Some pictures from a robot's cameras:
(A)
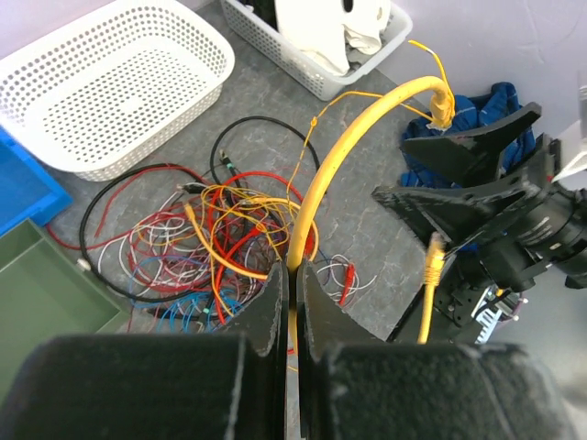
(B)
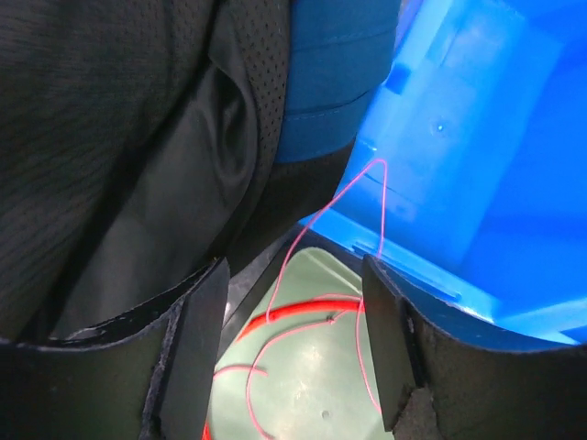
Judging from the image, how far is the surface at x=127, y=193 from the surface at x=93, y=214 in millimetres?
roughly 11 millimetres
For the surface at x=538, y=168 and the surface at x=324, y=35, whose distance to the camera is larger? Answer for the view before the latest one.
The surface at x=324, y=35 is farther.
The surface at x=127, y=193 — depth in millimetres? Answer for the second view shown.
The surface at x=127, y=193 sits about 106 millimetres away.
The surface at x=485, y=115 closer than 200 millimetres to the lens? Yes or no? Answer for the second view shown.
No
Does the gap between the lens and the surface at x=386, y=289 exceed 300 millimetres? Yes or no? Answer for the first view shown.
Yes
